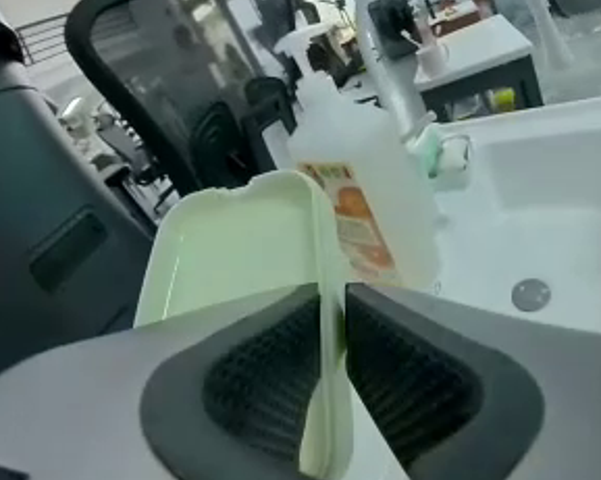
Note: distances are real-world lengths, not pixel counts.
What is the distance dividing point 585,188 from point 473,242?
0.215 meters

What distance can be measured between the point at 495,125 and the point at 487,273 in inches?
10.49

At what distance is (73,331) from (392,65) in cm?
448.5

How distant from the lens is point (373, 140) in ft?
0.853

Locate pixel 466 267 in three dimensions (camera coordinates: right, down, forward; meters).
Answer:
(0.276, 0.058, 0.507)

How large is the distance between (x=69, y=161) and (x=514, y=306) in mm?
691

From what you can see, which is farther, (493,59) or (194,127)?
(493,59)

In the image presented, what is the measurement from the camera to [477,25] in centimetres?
113.5

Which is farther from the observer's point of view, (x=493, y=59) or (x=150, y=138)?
(x=493, y=59)

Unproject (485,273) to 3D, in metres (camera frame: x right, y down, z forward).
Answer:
(0.309, 0.072, 0.502)

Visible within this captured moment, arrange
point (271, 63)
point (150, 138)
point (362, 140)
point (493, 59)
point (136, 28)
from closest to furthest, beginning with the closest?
point (362, 140) < point (136, 28) < point (150, 138) < point (271, 63) < point (493, 59)

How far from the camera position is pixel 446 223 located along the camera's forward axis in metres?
0.474

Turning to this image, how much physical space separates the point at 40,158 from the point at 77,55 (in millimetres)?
194

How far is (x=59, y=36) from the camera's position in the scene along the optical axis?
4073 millimetres

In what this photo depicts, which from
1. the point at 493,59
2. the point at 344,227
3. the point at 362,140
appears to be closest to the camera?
the point at 362,140

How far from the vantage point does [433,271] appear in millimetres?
378

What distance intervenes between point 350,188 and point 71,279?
35.5 cm

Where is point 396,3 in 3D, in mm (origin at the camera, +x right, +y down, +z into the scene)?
(1255, -3056, 3208)

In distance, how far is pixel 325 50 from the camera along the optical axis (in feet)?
6.779

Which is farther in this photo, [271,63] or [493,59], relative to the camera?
[493,59]

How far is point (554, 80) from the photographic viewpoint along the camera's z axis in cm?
191.5

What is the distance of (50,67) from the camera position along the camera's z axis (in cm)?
414.0

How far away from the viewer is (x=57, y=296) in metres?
0.349
